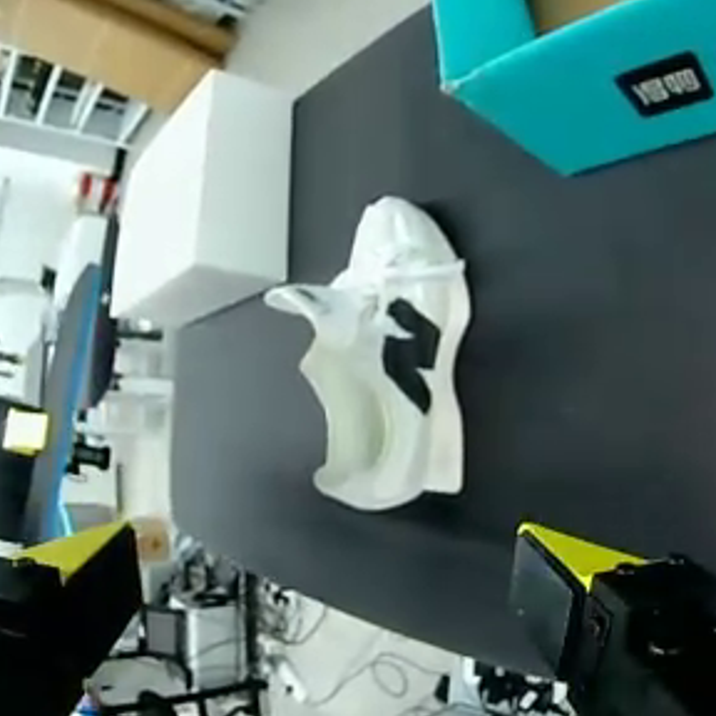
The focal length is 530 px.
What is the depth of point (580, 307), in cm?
37.2
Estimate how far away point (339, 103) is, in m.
0.66
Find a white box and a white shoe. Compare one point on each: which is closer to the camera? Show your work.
White box: pixel (202, 247), depth: about 62.6 cm
White shoe: pixel (389, 321), depth: about 43.7 cm
Comparison: 43.7 < 62.6
Answer: white shoe
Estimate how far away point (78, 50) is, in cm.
291.9
